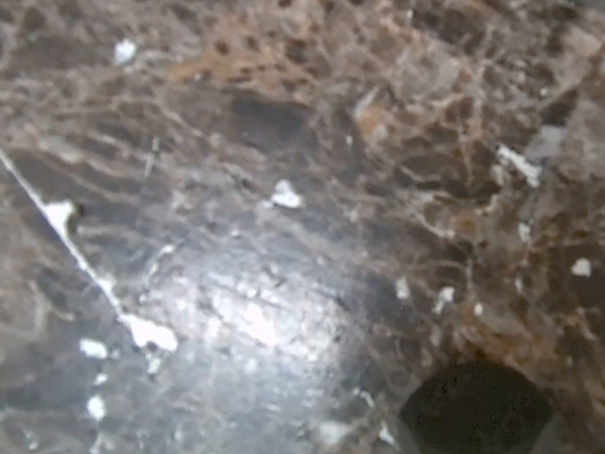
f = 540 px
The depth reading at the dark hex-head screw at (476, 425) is 0.080 metres.
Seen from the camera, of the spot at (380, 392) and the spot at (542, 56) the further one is the spot at (380, 392).
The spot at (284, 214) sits 0.098 metres from the camera.
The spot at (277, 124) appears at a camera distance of 0.095 metres.
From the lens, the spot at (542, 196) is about 0.083 metres away.
